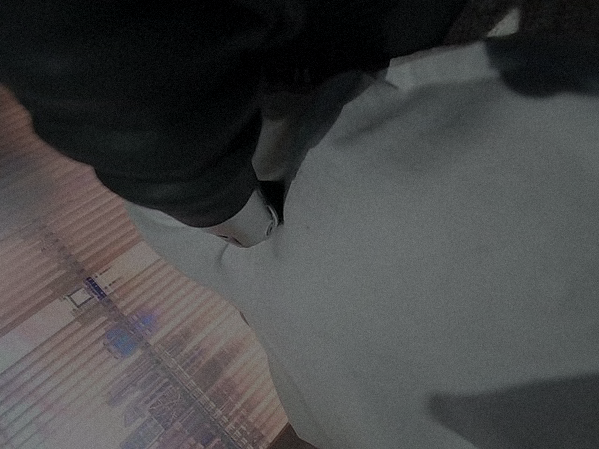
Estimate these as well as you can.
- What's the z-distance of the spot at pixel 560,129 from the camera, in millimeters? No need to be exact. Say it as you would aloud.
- seventy-three millimetres
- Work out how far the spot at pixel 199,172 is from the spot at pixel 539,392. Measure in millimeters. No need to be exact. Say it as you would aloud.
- one hundred four millimetres
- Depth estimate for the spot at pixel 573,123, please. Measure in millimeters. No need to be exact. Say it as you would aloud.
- seventy-one millimetres
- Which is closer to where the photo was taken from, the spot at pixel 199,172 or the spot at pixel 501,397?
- the spot at pixel 199,172
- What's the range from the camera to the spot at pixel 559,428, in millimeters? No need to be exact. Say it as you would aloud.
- seventy-eight millimetres
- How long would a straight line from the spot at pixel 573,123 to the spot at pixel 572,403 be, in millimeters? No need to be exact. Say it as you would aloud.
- seventy-one millimetres
